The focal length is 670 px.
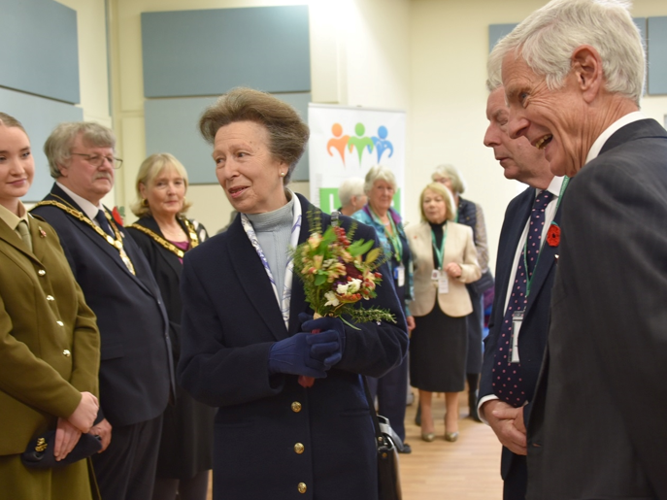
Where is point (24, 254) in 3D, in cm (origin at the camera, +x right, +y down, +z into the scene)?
(-97, 2, 211)

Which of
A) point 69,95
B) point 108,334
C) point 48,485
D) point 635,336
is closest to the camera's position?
point 635,336

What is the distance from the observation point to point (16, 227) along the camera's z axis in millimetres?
2168

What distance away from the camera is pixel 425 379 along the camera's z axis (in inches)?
198

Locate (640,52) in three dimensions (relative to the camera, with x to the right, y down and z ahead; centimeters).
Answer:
(52, -33, 114)

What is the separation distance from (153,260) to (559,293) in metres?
2.62

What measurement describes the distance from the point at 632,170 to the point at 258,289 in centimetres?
111

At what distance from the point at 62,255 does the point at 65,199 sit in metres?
0.41

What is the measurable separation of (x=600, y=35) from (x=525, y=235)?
74 cm

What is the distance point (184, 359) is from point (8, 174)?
0.87 metres

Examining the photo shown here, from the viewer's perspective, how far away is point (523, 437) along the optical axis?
1.57 m

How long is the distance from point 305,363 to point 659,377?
950mm

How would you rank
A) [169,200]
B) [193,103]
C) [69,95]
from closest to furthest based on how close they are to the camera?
[169,200] → [69,95] → [193,103]

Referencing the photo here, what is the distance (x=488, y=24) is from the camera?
27.1 feet

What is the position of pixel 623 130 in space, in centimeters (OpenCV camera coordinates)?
(47, -19, 108)

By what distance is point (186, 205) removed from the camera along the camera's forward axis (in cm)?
372

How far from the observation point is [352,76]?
246 inches

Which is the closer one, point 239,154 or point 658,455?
point 658,455

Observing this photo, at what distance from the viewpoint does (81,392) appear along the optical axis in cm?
215

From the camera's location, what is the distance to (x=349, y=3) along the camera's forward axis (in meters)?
6.17

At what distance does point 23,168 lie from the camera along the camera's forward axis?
2168 millimetres

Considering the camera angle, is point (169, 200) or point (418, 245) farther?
point (418, 245)
